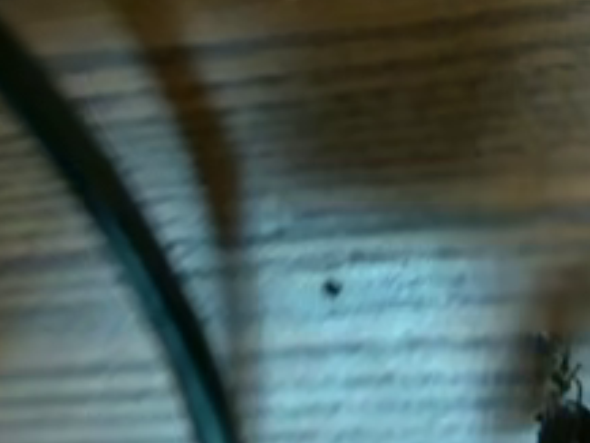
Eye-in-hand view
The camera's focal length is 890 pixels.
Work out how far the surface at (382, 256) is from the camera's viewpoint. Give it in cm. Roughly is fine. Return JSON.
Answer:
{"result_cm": 10}
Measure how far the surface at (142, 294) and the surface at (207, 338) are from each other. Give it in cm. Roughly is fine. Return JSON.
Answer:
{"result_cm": 1}
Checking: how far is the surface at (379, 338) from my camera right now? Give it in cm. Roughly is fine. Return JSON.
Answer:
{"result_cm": 10}
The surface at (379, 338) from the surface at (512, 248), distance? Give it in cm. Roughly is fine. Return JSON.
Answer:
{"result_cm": 2}
